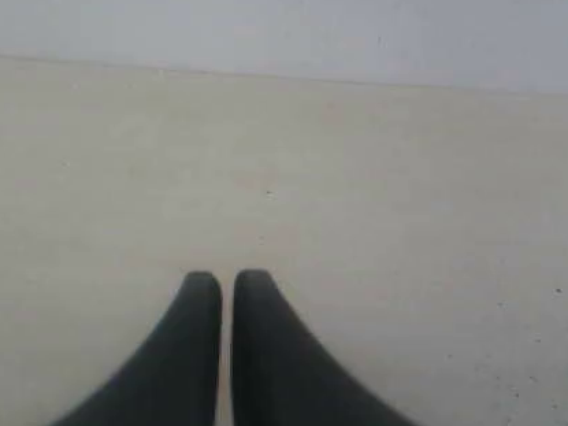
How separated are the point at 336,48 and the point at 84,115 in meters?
0.257

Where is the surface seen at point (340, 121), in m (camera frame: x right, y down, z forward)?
(0.051, -0.083, 0.614)

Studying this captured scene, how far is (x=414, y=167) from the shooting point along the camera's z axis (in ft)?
1.824

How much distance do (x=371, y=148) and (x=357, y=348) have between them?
0.234m

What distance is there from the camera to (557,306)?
43.4 centimetres

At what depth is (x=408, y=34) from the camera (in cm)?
66.2

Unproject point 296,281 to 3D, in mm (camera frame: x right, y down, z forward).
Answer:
(7, 43, 426)

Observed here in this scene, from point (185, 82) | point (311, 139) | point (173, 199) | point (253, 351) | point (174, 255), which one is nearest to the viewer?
point (253, 351)

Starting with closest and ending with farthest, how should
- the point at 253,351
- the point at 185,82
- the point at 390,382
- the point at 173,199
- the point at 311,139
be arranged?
the point at 253,351, the point at 390,382, the point at 173,199, the point at 311,139, the point at 185,82

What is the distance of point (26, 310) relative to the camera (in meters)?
0.382

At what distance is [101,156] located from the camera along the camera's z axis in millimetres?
525

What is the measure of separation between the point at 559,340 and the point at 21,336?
0.997ft

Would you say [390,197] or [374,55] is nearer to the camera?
[390,197]

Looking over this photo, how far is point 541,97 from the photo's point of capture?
0.697 metres

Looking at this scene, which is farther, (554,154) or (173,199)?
(554,154)

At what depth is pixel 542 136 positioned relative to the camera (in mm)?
624

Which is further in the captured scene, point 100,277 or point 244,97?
point 244,97

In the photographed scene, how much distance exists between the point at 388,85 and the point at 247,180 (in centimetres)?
24.3

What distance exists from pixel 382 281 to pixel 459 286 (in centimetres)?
4.8

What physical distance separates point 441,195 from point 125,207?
0.783 ft

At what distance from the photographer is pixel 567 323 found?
1.384 feet

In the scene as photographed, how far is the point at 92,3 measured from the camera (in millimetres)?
632

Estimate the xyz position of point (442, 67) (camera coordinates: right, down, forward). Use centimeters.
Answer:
(15.8, -14.6, 68.4)
